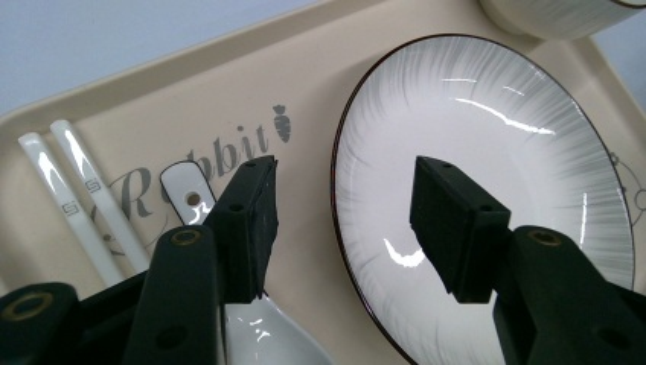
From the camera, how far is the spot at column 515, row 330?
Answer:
Relative to the camera, the spot at column 515, row 330 sits at a depth of 7 centimeters.
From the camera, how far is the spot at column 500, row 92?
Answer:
Relative to the camera, the spot at column 500, row 92 sits at a depth of 20 centimeters.
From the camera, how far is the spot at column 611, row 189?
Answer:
Relative to the camera, the spot at column 611, row 189 sits at a depth of 19 centimeters.
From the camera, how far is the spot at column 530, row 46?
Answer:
Relative to the camera, the spot at column 530, row 46 sits at a depth of 25 centimeters.
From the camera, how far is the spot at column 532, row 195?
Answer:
Relative to the camera, the spot at column 532, row 195 sits at a depth of 21 centimeters.
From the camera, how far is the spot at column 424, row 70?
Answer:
Relative to the camera, the spot at column 424, row 70 sits at a depth of 18 centimeters.
